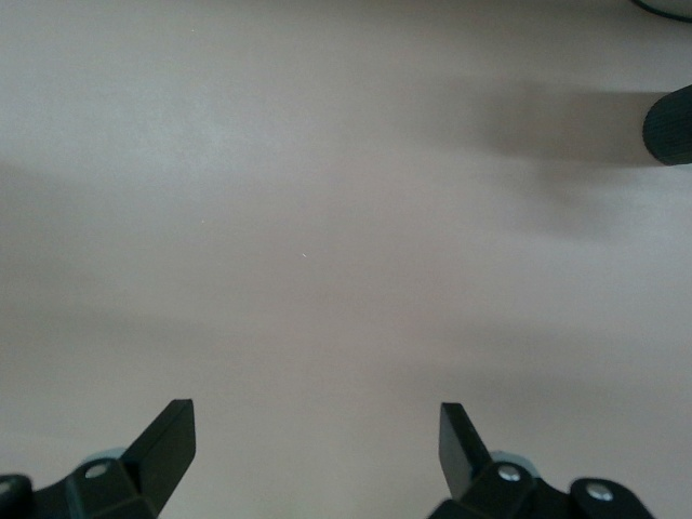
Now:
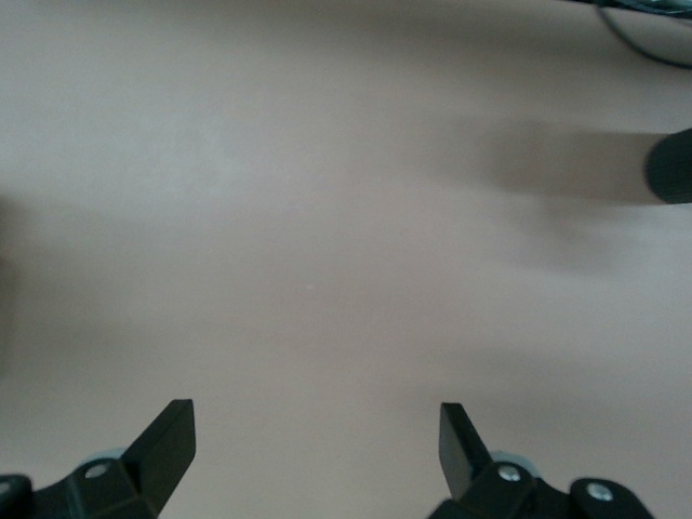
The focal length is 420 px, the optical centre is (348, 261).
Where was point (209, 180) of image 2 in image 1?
[199, 148]
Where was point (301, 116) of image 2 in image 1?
[291, 80]
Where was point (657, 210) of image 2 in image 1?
[655, 172]
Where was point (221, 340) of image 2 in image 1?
[216, 310]
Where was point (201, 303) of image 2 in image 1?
[195, 273]
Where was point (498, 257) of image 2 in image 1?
[494, 223]
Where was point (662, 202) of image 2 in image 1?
[660, 164]
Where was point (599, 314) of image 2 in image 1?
[595, 278]
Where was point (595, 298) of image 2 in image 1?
[591, 263]
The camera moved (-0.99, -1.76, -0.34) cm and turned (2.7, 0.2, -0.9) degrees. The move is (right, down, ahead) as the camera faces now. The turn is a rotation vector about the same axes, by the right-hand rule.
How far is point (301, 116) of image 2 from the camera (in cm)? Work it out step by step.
In image 1: (291, 80)
Lens distortion: small
Corrected for the turn = (291, 80) rotated by (-2.7, -0.2, 0.9) degrees = (293, 102)
Shift in y = 102 − 116 = -14 px
Pixels from centre = 102 − 261 = -159 px
Depth = (focal length × move down − pixels from centre × move ahead) ÷ shift = (420 × (-1.76) − (-159) × (-0.34)) ÷ (-14) = (-739.2 − 54.06) ÷ (-14) = -793.26 ÷ (-14) = 56.7 cm
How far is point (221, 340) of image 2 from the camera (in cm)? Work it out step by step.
In image 1: (216, 310)
Lens distortion: small
Corrected for the turn = (216, 310) rotated by (-2.7, -0.2, 0.9) degrees = (213, 328)
Shift in y = 328 − 340 = -12 px
Pixels from centre = 328 − 261 = 67 px
Depth = (focal length × move down − pixels from centre × move ahead) ÷ shift = (420 × (-1.76) − 67 × (-0.34)) ÷ (-12) = (-739.2 − (-22.78)) ÷ (-12) = -716.42 ÷ (-12) = 59.7 cm
